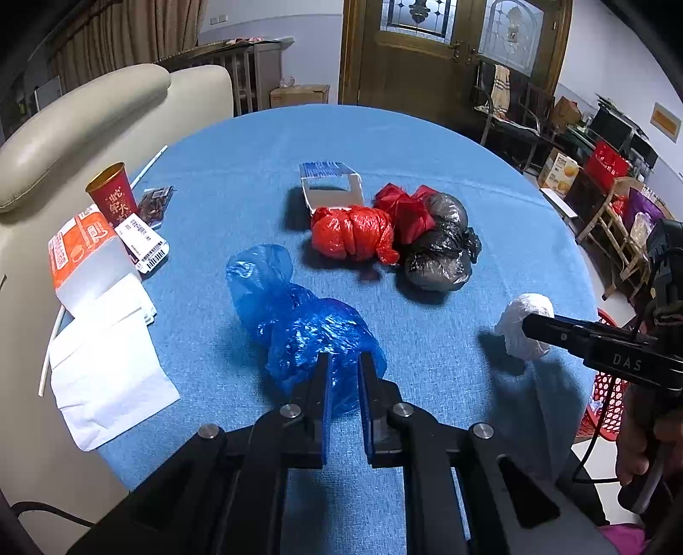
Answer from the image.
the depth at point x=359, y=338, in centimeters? About 13.9 centimetres.
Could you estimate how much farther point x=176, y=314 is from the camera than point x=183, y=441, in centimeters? About 6.1 centimetres.
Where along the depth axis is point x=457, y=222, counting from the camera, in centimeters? About 23.0 centimetres.
